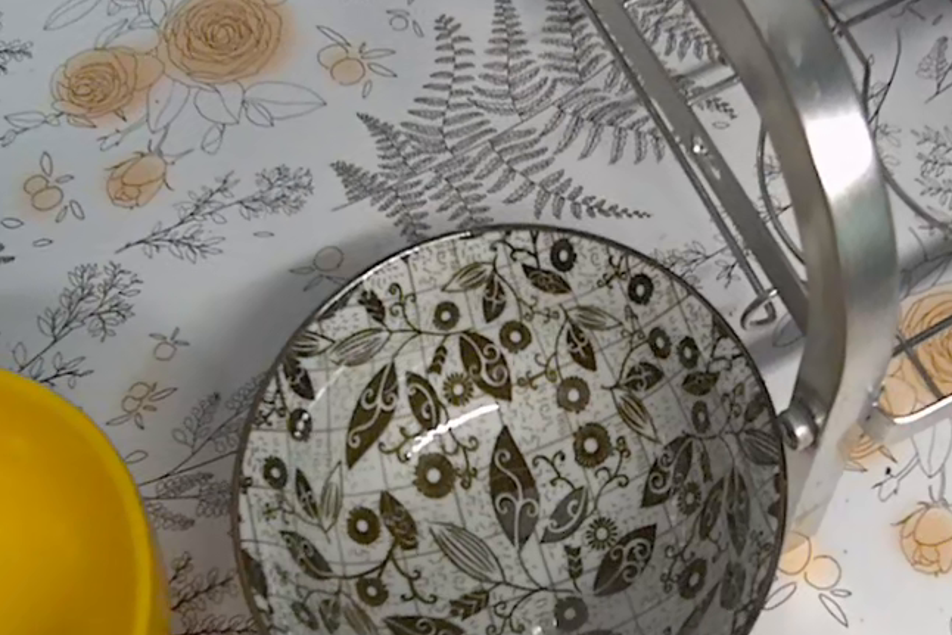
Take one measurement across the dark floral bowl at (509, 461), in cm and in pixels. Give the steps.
Physical size: about 11.8 cm
Opposite edges: (235, 500), (784, 500)
Apparent size = 784 - 235 = 549 px
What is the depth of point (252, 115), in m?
0.316
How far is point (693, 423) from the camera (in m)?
0.244
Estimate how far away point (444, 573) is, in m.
0.252
